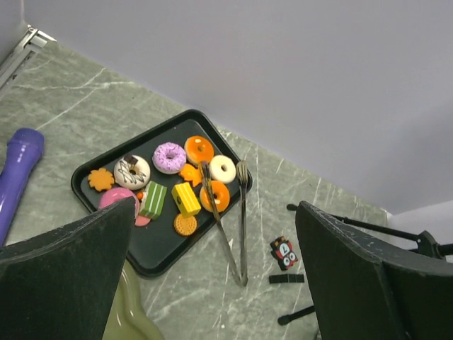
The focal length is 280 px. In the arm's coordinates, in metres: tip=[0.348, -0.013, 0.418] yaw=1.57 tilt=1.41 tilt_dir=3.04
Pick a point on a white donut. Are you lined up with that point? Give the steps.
White donut: pixel (131, 176)
Spot straight below the gripper: (95, 282)
Offset right in the image ≈ 0.017 m
Offset up in the image ≈ 0.184 m
Image right, in the arm's axes = (cos(yaw), sin(yaw)) = (cos(1.57), sin(1.57)) = (0.001, 1.000)
Image up, in the arm's axes = (-sin(yaw), cos(yaw)) = (-1.000, 0.001)
Move = offset right · image right + offset up · image up = 0.017 · (0.001, 1.000) + 0.184 · (-1.000, 0.001) = (-0.184, 0.017) m
Goal = tip + move = (0.348, -0.013) + (-0.184, 0.017) = (0.164, 0.004) m
Distance to move = √((-0.184)² + 0.017²) = 0.185 m
Lined up (within 0.02 m)? 0.185 ≥ 0.02, so no
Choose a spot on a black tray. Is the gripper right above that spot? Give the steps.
Black tray: pixel (156, 246)
Spot straight below the gripper: (95, 282)
Offset right in the image ≈ 0.094 m
Offset up in the image ≈ 0.072 m
Image right, in the arm's axes = (cos(yaw), sin(yaw)) = (cos(1.57), sin(1.57)) = (0.001, 1.000)
Image up, in the arm's axes = (-sin(yaw), cos(yaw)) = (-1.000, 0.001)
Move = offset right · image right + offset up · image up = 0.094 · (0.001, 1.000) + 0.072 · (-1.000, 0.001) = (-0.072, 0.094) m
Goal = tip + move = (0.348, -0.013) + (-0.072, 0.094) = (0.276, 0.081) m
Distance to move = √((-0.072)² + 0.094²) = 0.118 m
Lined up (within 0.02 m)? 0.118 ≥ 0.02, so no
